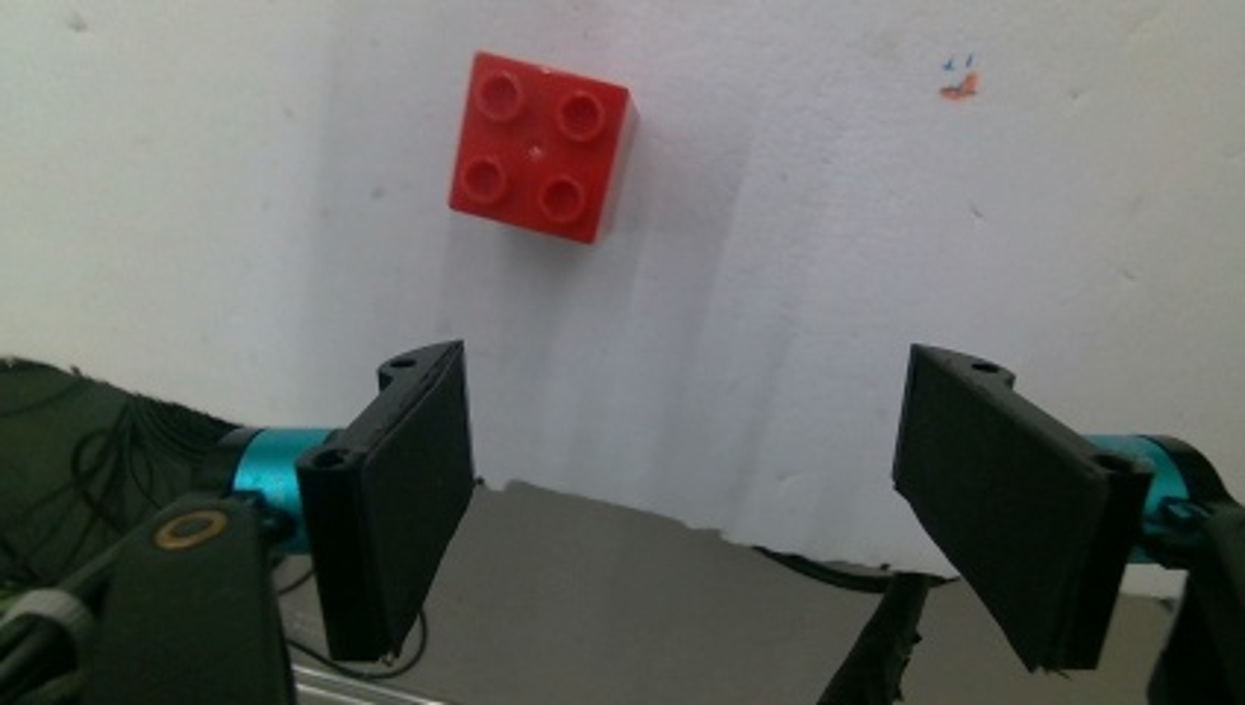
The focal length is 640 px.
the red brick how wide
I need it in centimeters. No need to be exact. 3 centimeters.
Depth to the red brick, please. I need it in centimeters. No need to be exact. 13 centimeters.
